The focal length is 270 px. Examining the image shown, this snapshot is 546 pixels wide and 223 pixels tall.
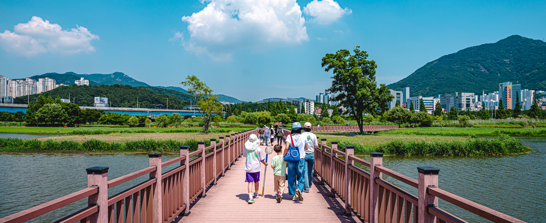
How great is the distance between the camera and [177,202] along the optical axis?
4.06m

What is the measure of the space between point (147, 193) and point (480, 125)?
67.1m

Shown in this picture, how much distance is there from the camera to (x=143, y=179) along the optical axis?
11.0 metres

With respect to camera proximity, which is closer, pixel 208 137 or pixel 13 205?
pixel 13 205

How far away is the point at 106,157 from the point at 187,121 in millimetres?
37071

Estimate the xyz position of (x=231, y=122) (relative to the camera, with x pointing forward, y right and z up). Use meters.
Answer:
(56.56, -8.80, -2.36)

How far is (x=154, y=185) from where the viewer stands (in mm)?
3346

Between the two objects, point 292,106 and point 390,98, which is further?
point 292,106

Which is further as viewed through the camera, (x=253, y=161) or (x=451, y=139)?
(x=451, y=139)

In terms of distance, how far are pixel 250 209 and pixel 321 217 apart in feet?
4.22

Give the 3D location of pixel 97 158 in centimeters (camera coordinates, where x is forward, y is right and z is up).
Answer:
(1639, -1082, -291)

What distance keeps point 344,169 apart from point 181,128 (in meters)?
42.5

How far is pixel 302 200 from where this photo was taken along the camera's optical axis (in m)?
5.22

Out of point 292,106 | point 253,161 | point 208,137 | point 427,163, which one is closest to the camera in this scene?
point 253,161

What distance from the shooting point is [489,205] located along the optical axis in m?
7.77

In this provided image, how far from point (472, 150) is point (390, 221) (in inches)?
731

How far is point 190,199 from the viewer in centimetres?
465

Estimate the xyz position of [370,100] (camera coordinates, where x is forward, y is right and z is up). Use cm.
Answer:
(3194, 1166, 126)

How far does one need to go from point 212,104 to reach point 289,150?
29.1m

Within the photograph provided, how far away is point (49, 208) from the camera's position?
1.83m

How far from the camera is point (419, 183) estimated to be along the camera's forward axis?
238 cm

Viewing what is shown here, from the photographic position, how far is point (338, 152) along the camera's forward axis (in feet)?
18.6

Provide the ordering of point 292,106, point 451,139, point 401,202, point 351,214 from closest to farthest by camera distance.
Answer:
1. point 401,202
2. point 351,214
3. point 451,139
4. point 292,106
